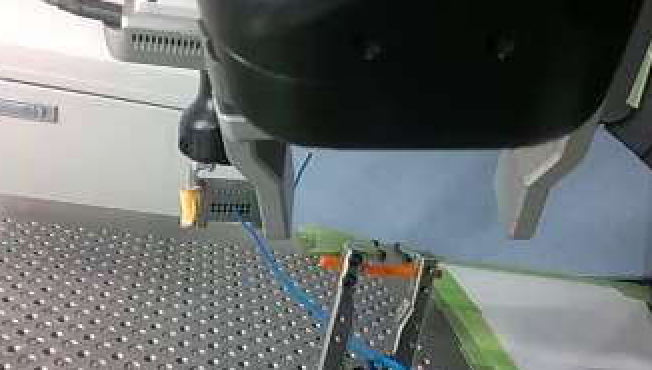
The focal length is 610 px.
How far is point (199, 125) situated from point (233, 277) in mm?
183

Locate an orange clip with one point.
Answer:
[377,269]

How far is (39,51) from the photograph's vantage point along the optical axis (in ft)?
3.887

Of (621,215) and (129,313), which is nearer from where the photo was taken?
(129,313)

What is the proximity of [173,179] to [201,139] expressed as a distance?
0.736m

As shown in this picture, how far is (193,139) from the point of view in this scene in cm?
40.4

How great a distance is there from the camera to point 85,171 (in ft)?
3.527

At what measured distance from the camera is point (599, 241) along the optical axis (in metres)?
0.835

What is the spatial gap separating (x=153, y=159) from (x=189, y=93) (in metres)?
0.134

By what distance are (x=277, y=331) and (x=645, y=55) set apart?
940mm

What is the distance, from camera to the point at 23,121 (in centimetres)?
103.2

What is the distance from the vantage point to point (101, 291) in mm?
470

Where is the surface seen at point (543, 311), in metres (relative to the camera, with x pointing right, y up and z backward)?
(0.224, -0.130, -0.618)

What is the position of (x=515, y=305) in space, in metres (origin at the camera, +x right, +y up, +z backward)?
(0.194, -0.123, -0.614)

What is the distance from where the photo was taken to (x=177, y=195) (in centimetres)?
112.2

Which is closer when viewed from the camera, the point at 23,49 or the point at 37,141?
the point at 37,141

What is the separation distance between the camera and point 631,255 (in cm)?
82.1

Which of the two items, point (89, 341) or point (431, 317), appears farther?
point (431, 317)
